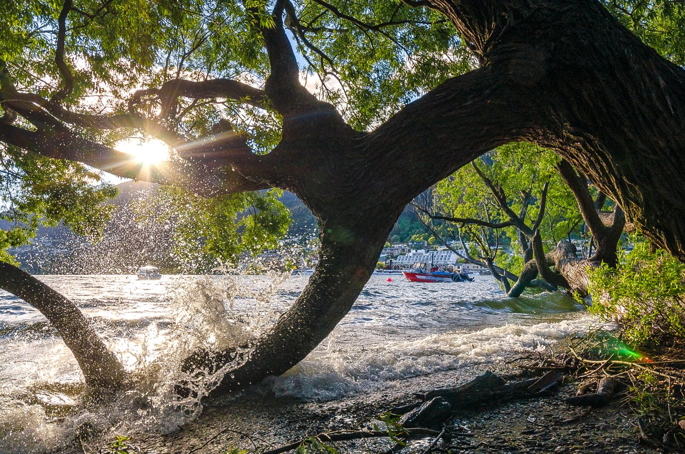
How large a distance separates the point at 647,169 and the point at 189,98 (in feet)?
24.7

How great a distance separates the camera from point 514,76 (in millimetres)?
3875

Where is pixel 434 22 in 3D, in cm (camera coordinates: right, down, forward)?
(183, -408, 846)

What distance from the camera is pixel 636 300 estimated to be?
544cm

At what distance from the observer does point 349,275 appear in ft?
15.7

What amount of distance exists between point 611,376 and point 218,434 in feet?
12.6

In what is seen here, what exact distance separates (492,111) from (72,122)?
6.27m

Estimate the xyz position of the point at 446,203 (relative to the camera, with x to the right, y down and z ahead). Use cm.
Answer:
(652, -144, 2667)

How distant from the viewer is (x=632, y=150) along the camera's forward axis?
3680 millimetres

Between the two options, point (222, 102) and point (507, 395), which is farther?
point (222, 102)

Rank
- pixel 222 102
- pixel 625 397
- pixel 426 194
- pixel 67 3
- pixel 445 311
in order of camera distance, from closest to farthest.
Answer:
1. pixel 625 397
2. pixel 67 3
3. pixel 222 102
4. pixel 445 311
5. pixel 426 194

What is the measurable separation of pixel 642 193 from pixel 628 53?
1.21 meters

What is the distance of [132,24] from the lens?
6.17m

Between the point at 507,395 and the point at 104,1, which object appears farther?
the point at 104,1

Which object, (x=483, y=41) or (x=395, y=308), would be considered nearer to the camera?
(x=483, y=41)

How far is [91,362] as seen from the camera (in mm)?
5730

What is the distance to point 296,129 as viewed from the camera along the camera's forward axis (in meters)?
5.18

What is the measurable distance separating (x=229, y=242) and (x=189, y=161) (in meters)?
3.84

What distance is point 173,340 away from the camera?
6.19 m

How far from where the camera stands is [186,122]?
29.7 ft

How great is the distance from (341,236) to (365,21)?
6.30 metres

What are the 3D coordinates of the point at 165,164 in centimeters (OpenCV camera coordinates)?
(-257, -91, 615)

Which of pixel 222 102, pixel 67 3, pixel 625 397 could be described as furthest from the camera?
pixel 222 102
